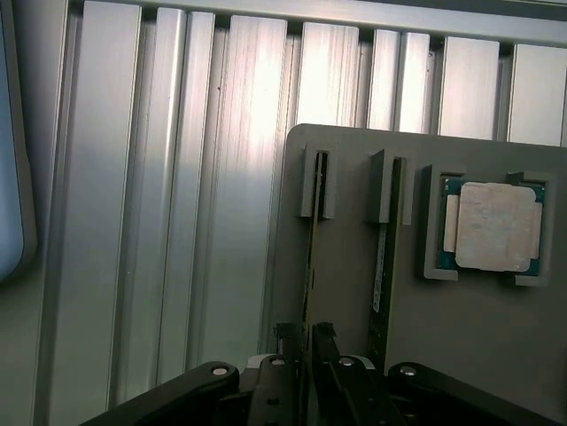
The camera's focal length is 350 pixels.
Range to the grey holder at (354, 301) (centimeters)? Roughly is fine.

I'd say 18 cm.

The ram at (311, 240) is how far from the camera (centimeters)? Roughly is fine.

Roughly 16 cm.

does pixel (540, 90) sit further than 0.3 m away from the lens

No.

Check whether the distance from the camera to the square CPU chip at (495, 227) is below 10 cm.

No.

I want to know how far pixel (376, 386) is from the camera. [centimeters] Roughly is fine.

Looks like 9 cm.

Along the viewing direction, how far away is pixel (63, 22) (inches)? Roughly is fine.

It's 7 in away.

